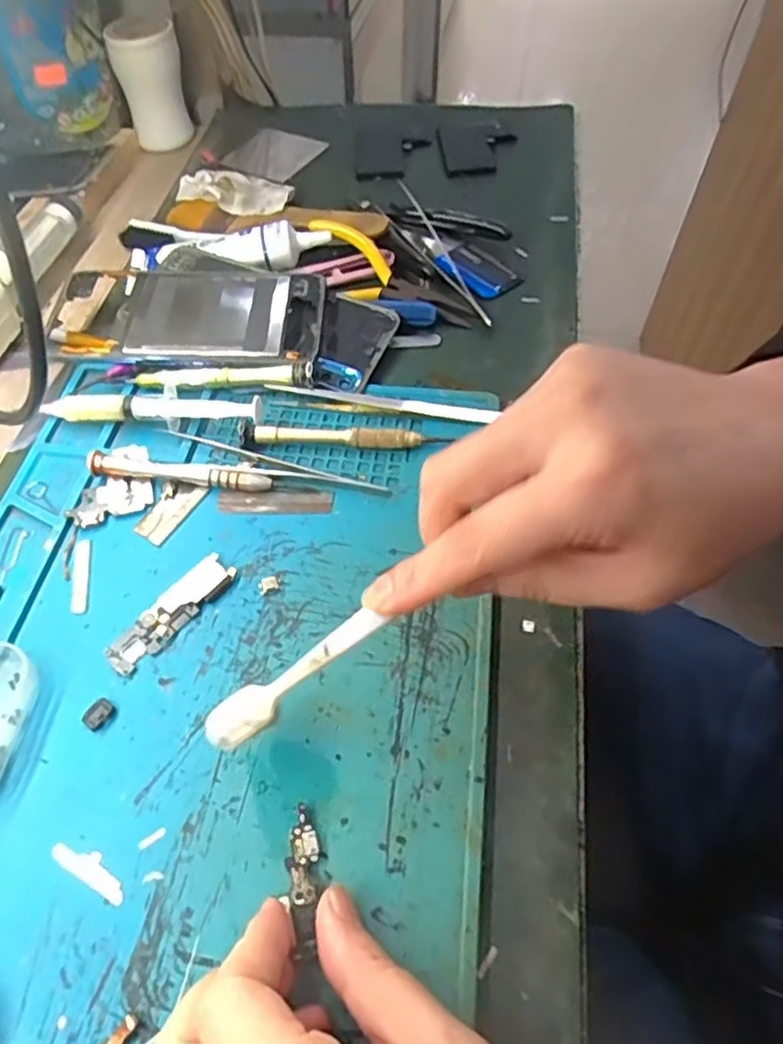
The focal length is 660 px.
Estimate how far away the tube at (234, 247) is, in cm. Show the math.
Opposite edges: (170, 245), (329, 245)
True size parallel to the image plane ≈ 10.5 cm
Size in the image = 329 - 170 = 159 px
Depth = focal length · true size / size in the image = 660 · 10.5 / 159 = 43.6 cm
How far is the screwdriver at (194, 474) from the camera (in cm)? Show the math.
Opposite edges: (86, 463), (273, 482)
True size parallel to the image plane ≈ 9.6 cm
Size in the image = √((273 - 86)² + (482 - 463)²) = 188 px
Depth = focal length · true size / size in the image = 660 · 9.6 / 188 = 33.7 cm
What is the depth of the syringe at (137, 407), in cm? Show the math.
Opposite edges: (40, 407), (262, 407)
True size parallel to the image plane ≈ 12.2 cm
Size in the image = 262 - 40 = 222 px
Depth = focal length · true size / size in the image = 660 · 12.2 / 222 = 36.3 cm
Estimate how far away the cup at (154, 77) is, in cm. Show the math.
Opposite edges: (135, 17), (167, 152)
True size parallel to the image plane ≈ 11.2 cm
Size in the image = √((167 - 135)² + (152 - 17)²) = 139 px
Depth = focal length · true size / size in the image = 660 · 11.2 / 139 = 53.2 cm
